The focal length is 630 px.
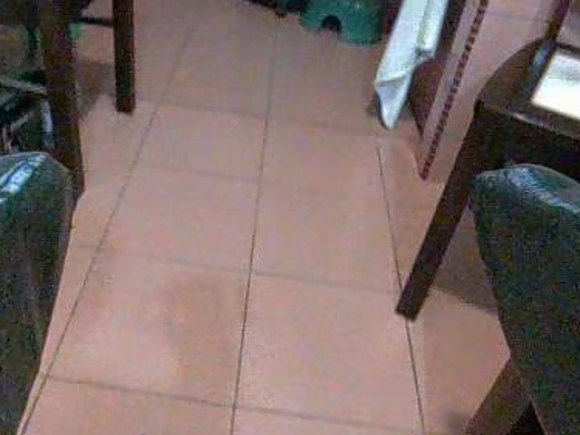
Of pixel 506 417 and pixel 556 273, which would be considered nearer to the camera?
pixel 556 273

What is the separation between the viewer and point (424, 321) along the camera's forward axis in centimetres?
111.7

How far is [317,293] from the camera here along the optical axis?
1.13 metres

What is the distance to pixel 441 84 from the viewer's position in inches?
53.36

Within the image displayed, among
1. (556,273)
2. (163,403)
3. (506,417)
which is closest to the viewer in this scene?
(556,273)

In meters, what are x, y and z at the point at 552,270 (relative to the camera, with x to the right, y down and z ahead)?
(0.033, 0.006, 0.083)

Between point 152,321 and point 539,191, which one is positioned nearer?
point 539,191

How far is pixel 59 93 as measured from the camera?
106.5cm

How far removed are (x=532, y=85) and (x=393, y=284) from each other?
1.412ft

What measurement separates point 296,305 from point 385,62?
68.7 centimetres

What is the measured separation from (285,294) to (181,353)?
0.22 metres

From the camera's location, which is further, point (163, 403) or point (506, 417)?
point (163, 403)

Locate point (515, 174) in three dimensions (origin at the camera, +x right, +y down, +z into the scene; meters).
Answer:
(0.035, -0.007, 0.100)

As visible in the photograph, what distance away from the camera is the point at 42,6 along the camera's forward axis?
94.9 centimetres

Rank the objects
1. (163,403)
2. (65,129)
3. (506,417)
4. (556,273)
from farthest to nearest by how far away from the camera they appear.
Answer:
(65,129)
(163,403)
(506,417)
(556,273)

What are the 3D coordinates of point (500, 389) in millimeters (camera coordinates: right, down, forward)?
(220, 180, 697)

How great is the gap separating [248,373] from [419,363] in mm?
280

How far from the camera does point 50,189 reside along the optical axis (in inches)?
3.43

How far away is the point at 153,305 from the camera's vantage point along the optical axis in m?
1.05

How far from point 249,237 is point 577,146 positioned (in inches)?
23.73

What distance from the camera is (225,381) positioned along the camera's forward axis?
3.160 feet

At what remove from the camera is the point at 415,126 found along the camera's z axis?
1.65 metres

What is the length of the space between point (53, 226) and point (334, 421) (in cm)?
91.0
